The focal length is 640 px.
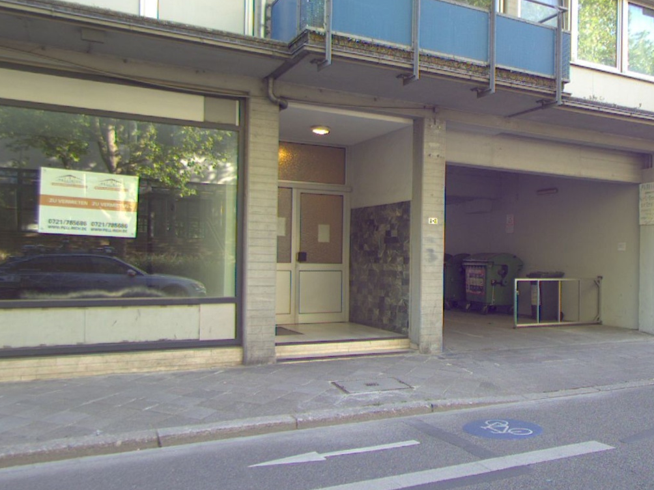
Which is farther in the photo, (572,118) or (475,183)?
(475,183)

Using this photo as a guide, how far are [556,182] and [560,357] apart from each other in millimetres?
6280

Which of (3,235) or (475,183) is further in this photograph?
(3,235)

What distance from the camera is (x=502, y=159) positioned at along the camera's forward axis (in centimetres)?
1059

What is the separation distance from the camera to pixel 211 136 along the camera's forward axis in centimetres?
924

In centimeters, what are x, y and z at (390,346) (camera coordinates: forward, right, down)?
(945, 95, 145)

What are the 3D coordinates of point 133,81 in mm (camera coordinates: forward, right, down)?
(7938, -2221, -1845)

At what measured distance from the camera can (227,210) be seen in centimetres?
899

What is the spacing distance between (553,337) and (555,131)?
3.36 metres

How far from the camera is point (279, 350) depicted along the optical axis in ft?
29.2

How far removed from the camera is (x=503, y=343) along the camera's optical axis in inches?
389

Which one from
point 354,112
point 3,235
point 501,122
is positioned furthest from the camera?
point 3,235

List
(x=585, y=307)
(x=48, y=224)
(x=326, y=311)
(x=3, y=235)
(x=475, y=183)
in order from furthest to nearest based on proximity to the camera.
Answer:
(x=3, y=235) > (x=475, y=183) > (x=585, y=307) > (x=326, y=311) > (x=48, y=224)

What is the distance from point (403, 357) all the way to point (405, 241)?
171 cm

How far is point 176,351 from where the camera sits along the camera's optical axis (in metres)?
8.13

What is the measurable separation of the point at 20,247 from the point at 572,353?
1682 centimetres

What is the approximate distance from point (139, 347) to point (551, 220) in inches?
387

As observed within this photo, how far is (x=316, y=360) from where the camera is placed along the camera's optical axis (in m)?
8.56

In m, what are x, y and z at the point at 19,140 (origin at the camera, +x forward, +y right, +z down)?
(12.86, -5.61, -1.86)

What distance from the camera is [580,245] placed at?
44.1ft

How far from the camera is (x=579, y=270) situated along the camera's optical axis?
13.4 metres

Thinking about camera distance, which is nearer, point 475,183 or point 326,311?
point 326,311

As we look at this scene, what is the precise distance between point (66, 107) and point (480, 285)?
10022 mm
